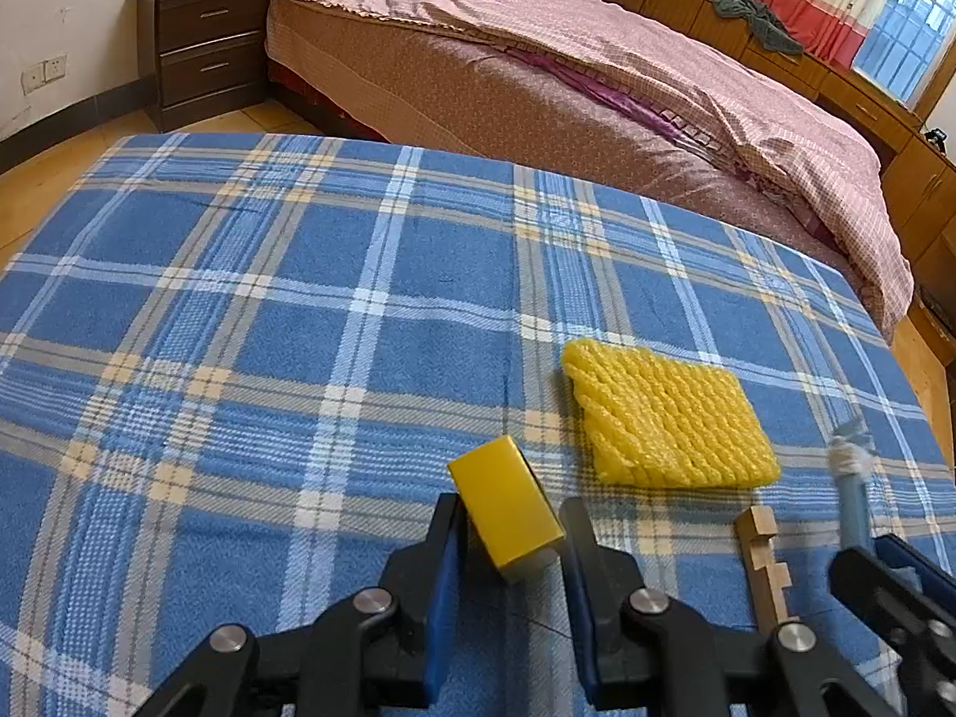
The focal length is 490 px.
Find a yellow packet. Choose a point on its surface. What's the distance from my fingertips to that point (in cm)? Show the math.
Where the fingertips would meet: pixel (517, 511), depth ≈ 13.1 cm
Yellow packet: pixel (506, 507), depth ≈ 10.6 cm
Forward = object depth − fingertip depth = 10.6 − 13.1 = -2.5 cm
Right of the fingertips ≈ -0.2 cm
Down from the fingertips ≈ -0.7 cm
Total distance = √(forward² + right² + down²) = √((-2.5)² + (-0.2)² + (-0.7)²) = 2.6 cm
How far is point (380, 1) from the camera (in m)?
0.91
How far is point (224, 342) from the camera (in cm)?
14.7
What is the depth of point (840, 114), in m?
2.07
